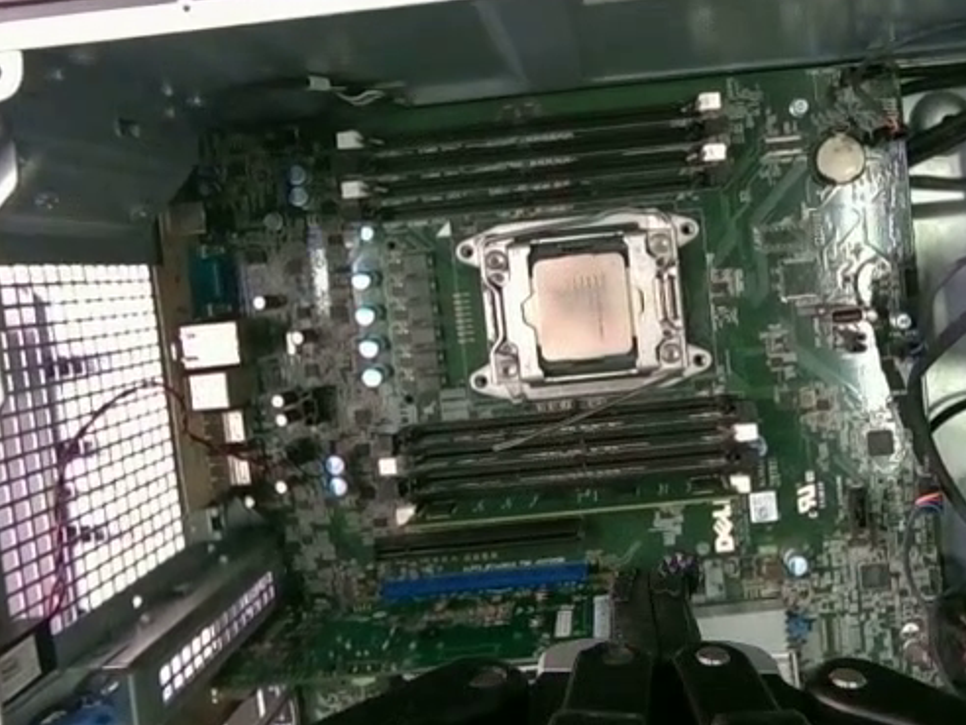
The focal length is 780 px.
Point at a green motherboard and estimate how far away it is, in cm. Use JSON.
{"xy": [802, 311], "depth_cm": 33.5}
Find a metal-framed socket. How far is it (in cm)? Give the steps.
Pixel: (582, 305)
Edges: (486, 315), (681, 295)
Size in the image = sqrt((681 - 486)^2 + (315 - 295)^2) = 196 px
True size ≈ 8.3 cm
Depth = focal length * true size / size in the image = 780 * 8.3 / 196 = 33.0 cm
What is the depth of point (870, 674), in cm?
10.9
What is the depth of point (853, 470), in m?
0.337
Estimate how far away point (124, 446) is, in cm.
26.9
